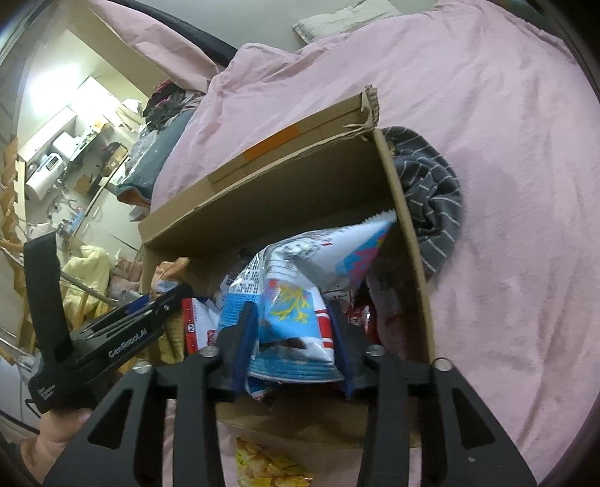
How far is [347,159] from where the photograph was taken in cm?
14.2

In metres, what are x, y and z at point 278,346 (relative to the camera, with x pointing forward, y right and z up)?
(0.097, -0.006, -0.044)

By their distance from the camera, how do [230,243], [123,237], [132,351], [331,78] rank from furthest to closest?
[123,237] → [331,78] → [230,243] → [132,351]

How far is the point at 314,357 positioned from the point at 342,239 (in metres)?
0.06

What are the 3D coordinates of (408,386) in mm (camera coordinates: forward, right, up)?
(62, 41, -47)

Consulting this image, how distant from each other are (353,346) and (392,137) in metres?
0.23

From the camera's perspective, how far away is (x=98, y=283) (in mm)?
1557

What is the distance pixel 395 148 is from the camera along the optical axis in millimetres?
222

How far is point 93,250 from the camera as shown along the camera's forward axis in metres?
1.60

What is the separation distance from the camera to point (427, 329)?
8.6 centimetres

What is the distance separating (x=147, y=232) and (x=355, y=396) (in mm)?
295

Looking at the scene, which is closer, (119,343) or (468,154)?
(119,343)

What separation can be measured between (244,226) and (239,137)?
0.42m

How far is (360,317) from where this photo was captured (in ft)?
0.51

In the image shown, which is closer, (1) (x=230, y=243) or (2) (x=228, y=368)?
(2) (x=228, y=368)

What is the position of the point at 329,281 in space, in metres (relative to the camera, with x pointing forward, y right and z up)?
(0.114, 0.019, -0.016)

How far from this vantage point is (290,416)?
14.5cm

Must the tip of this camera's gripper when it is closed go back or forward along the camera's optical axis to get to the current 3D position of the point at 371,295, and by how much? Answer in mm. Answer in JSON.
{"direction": "forward", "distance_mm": 29}

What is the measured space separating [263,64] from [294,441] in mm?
1009

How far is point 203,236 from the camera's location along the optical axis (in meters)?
0.25

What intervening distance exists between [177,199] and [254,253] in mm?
156

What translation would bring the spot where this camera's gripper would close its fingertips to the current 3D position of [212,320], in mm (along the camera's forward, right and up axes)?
(50, -66, -23)

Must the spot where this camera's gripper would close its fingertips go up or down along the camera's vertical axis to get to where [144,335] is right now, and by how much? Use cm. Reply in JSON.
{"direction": "down", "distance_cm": 2.1}

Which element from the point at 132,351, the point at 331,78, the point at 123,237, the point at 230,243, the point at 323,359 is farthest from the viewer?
the point at 123,237

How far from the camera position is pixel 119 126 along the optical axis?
2004mm

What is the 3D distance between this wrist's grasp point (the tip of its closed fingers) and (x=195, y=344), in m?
0.09

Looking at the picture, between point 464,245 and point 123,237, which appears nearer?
point 464,245
